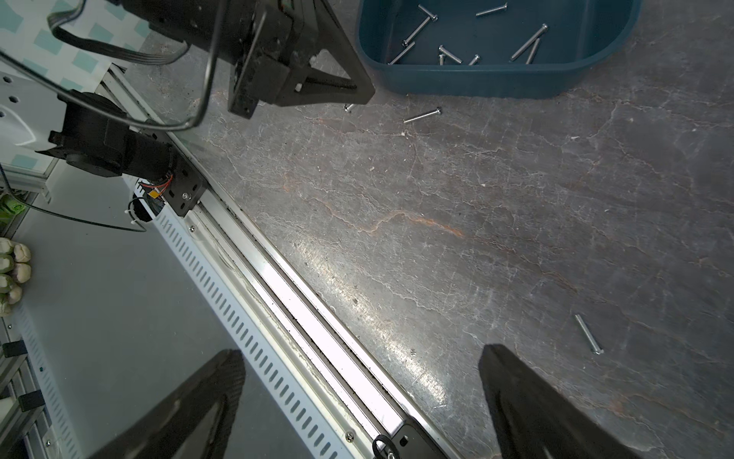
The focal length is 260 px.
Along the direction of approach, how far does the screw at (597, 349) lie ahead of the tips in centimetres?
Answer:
9.6 centimeters.
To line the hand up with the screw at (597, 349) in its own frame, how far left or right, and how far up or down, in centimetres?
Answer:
20.9 centimeters right / 10.9 centimeters down.
